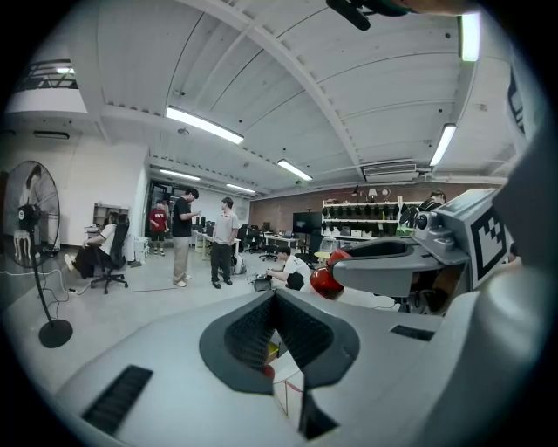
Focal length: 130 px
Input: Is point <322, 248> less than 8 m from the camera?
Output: Yep.
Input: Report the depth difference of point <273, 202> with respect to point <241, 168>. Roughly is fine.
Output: 1.9 m.
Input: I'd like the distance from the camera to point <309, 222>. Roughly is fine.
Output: 4.4 m.
